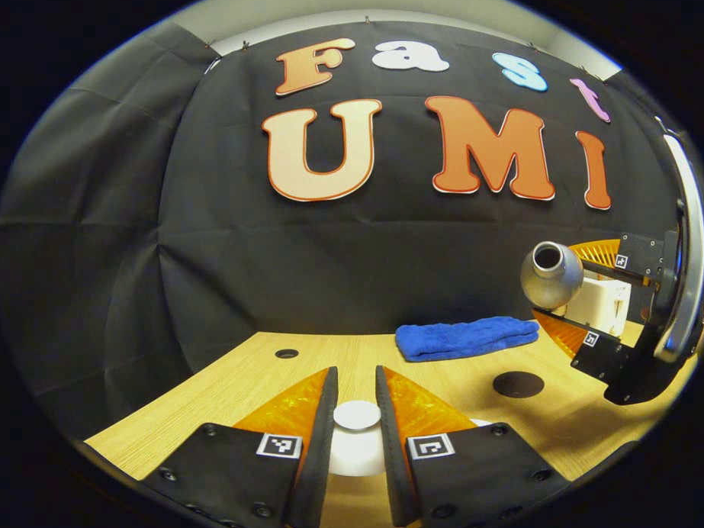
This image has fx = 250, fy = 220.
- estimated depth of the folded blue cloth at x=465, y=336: 509 millimetres.
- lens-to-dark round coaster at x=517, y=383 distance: 308 millimetres.
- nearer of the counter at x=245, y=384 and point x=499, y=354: The counter at x=245, y=384.
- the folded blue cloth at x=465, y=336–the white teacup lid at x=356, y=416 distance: 514 millimetres.
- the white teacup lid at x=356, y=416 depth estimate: 86 millimetres.
